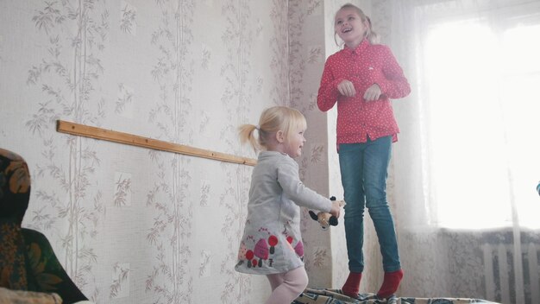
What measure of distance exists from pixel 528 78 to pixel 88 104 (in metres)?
2.76

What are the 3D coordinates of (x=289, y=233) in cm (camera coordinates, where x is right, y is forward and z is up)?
(7, 170, -31)

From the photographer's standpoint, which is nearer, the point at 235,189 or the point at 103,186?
the point at 103,186

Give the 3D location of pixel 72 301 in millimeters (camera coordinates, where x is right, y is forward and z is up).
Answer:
(-447, 1021, -339)

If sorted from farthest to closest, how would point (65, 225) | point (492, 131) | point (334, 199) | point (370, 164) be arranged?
point (492, 131)
point (370, 164)
point (334, 199)
point (65, 225)

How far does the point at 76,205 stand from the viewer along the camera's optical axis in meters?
1.50

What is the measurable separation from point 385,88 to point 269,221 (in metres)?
0.90

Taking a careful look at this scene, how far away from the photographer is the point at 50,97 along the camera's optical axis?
1445 mm

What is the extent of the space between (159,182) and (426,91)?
7.09ft

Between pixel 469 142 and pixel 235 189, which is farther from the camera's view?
pixel 469 142

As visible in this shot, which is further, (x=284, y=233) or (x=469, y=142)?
(x=469, y=142)

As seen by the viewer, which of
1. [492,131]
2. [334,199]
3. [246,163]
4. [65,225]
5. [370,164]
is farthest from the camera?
[492,131]

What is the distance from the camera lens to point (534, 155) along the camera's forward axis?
2896 mm

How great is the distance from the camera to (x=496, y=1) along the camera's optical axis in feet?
10.1

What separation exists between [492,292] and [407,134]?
3.86ft

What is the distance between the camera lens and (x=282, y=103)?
2973 mm

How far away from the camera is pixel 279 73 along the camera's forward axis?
2959mm

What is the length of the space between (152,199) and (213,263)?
520 mm

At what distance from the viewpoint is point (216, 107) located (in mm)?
2299

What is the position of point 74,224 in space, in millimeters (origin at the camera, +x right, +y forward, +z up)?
(-646, 1489, -238)

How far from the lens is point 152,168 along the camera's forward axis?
72.5 inches

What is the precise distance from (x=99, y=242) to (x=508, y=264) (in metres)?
2.54

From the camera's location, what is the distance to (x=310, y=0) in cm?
302
